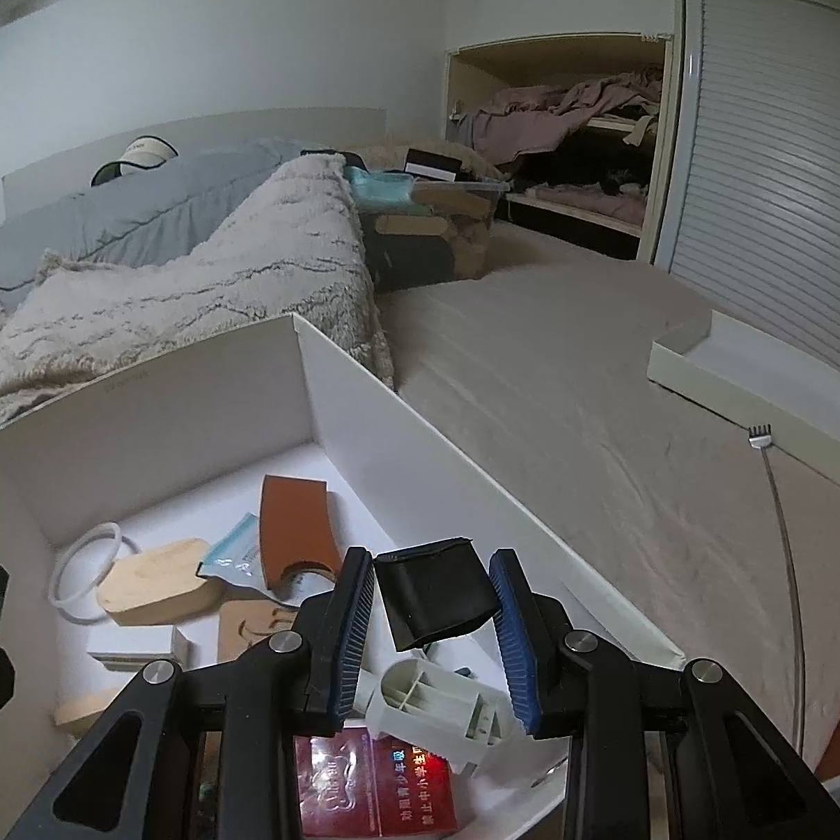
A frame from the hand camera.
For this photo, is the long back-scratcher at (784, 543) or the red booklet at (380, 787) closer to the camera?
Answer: The red booklet
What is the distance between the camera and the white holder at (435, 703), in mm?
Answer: ~168 mm
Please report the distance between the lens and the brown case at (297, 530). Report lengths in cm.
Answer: ~24.4 cm
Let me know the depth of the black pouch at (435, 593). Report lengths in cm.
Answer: ~10.1 cm
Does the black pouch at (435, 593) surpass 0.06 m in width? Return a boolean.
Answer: False
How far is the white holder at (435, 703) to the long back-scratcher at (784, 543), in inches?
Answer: ~12.9 in
